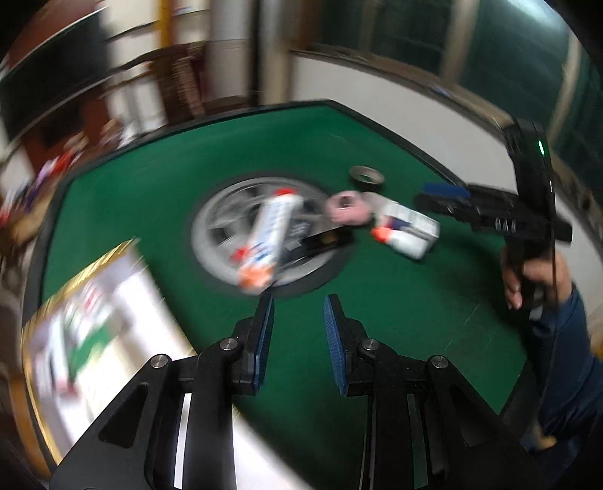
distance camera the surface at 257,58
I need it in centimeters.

135.5

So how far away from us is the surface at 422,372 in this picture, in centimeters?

6.5

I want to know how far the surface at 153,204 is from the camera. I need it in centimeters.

32.2

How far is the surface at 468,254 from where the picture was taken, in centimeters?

30.3

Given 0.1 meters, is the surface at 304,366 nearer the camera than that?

no

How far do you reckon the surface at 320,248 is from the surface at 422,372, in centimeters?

21.7

